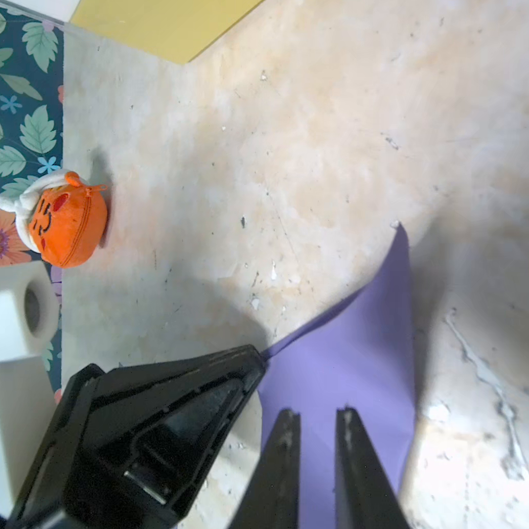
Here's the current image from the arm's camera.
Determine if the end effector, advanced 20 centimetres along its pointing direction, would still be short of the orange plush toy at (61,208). Yes.
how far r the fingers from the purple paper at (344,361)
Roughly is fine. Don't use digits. Six centimetres.
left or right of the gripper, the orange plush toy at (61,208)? Left.
